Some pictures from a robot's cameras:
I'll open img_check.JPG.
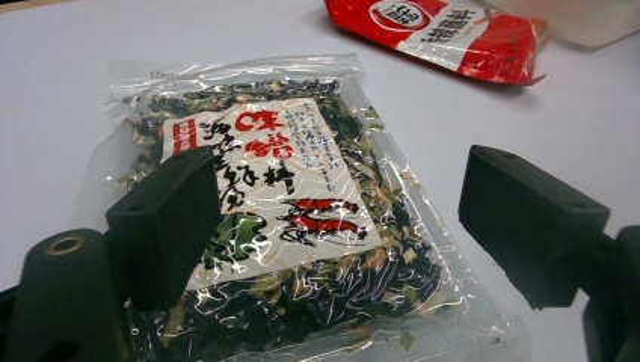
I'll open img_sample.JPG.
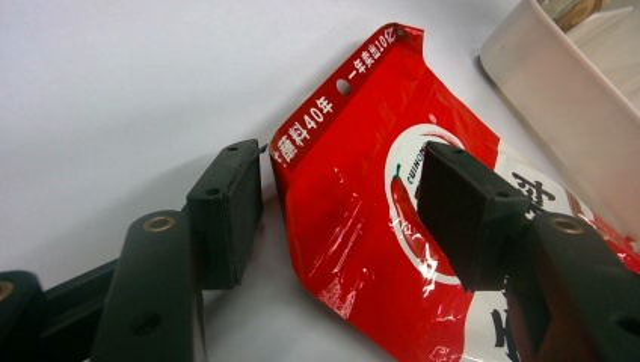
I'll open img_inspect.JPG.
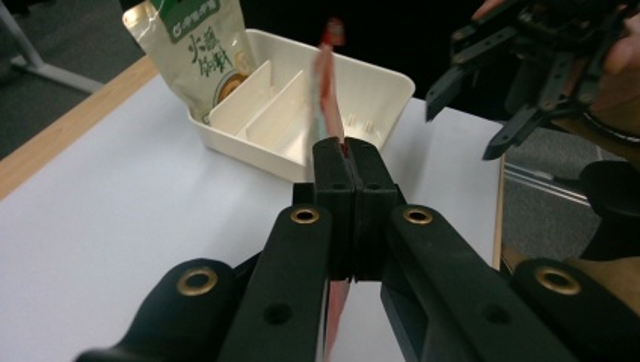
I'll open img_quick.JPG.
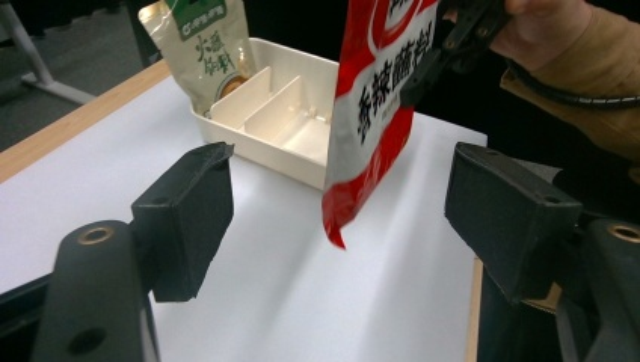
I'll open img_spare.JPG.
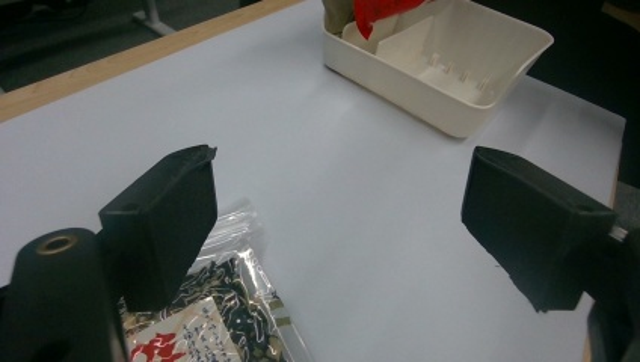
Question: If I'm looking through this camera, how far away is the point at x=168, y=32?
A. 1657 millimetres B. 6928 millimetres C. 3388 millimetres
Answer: A

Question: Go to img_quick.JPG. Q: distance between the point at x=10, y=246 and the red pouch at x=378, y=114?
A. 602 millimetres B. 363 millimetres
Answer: B

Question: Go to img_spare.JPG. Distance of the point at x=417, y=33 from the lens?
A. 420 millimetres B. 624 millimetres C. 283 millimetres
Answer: A

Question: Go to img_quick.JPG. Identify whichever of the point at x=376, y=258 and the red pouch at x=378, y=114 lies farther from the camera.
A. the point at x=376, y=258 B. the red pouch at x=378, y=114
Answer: A

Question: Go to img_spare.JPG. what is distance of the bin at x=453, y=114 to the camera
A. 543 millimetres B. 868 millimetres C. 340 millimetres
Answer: C

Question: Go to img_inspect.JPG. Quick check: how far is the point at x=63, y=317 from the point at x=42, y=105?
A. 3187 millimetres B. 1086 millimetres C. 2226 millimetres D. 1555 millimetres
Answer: D

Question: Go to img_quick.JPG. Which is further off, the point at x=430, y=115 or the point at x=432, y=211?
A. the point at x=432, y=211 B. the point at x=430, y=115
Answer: B

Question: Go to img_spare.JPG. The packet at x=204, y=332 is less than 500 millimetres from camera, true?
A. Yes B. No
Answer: A

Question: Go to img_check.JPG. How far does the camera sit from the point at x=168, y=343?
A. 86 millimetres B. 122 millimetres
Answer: B

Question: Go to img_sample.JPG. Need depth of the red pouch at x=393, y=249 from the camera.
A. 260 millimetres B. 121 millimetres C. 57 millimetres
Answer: B

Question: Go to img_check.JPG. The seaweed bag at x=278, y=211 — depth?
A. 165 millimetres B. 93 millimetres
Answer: A

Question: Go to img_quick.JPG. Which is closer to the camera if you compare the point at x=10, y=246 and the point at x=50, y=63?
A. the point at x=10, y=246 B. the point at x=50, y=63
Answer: A

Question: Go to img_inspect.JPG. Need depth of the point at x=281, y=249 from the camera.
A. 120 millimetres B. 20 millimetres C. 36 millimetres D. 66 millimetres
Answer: D

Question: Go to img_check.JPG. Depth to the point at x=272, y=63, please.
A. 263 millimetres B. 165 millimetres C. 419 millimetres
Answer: A

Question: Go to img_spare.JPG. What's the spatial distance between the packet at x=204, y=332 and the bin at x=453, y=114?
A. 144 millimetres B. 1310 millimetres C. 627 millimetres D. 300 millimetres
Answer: D

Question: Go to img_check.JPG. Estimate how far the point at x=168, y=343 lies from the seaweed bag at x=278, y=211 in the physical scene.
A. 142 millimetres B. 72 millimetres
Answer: B

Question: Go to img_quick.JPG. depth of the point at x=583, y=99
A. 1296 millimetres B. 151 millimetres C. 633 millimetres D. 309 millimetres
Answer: D

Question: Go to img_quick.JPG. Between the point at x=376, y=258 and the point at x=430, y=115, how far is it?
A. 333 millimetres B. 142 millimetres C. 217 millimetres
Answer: A

